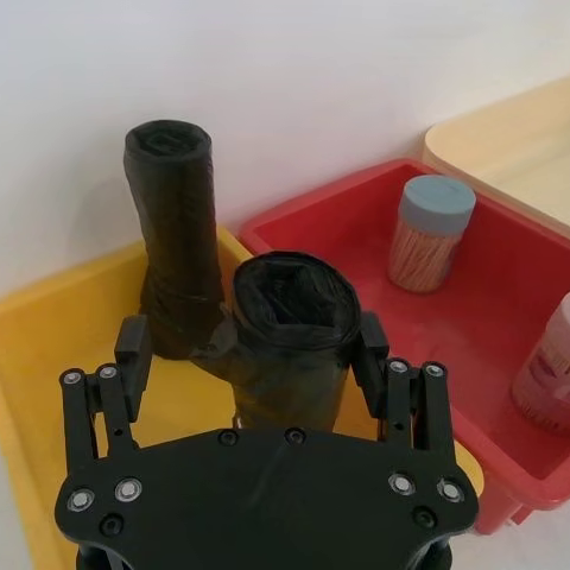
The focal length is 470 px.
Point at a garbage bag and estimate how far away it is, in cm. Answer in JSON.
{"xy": [169, 163], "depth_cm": 23.4}
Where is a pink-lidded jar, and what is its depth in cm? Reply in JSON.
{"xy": [564, 385], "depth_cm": 26.1}
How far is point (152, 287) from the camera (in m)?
0.302
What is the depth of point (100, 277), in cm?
30.9
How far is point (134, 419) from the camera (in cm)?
14.6
